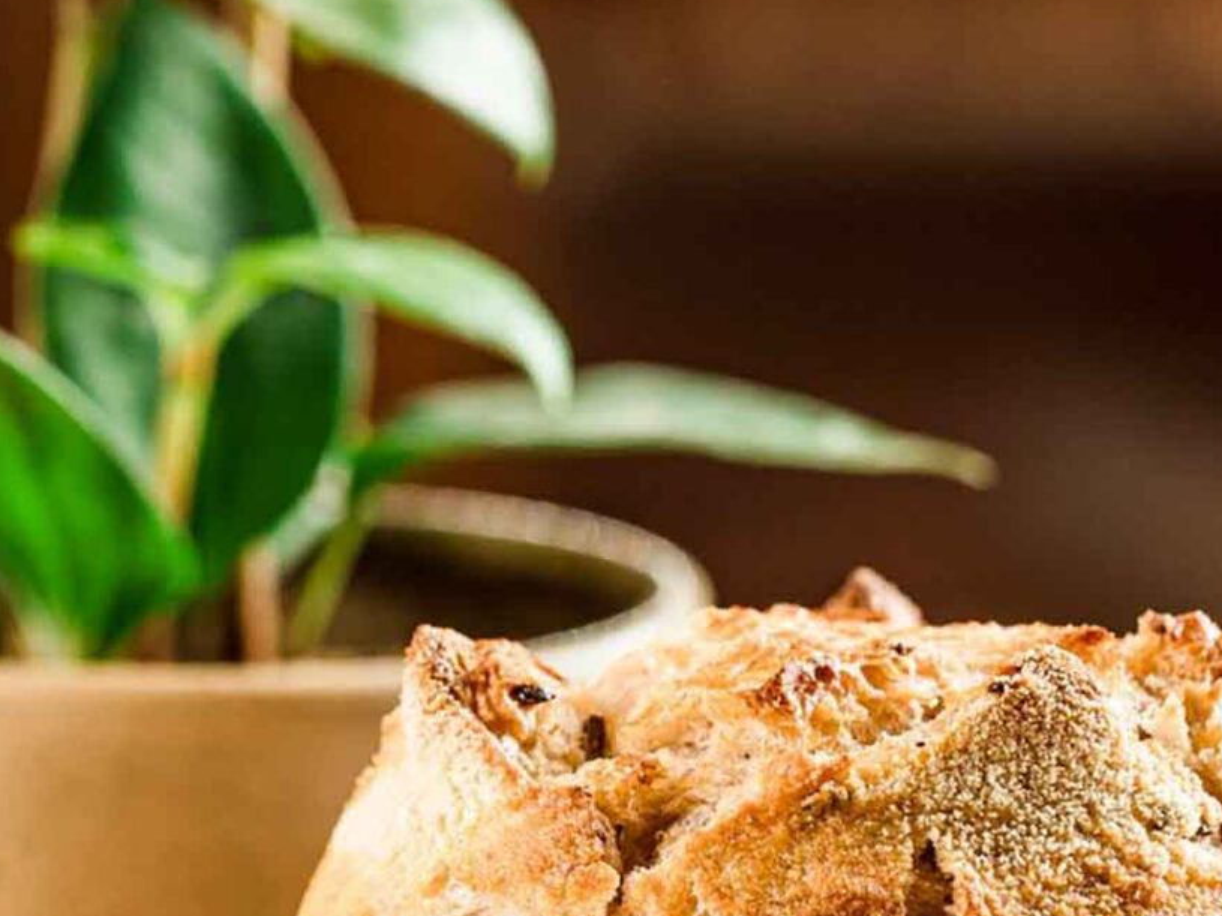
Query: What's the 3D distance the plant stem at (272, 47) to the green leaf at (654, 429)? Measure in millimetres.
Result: 87
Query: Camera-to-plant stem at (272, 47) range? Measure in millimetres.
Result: 567
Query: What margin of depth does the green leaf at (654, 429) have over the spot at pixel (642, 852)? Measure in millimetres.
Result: 125
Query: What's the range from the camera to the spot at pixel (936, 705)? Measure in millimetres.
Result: 390
